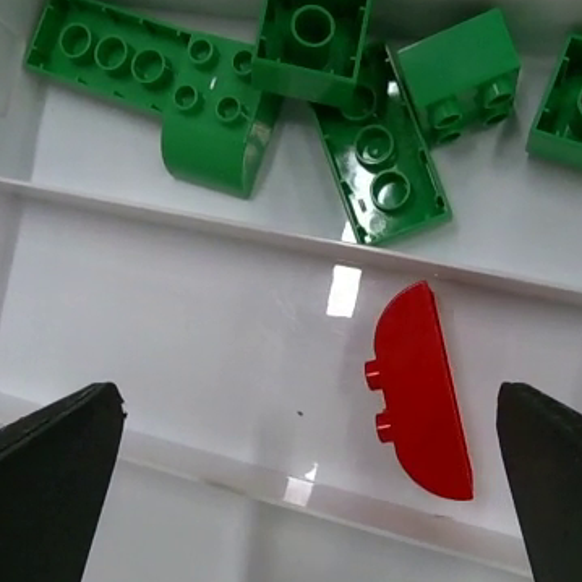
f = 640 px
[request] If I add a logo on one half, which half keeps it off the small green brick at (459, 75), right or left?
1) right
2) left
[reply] 2
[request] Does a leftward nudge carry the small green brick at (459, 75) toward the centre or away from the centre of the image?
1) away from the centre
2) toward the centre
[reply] 2
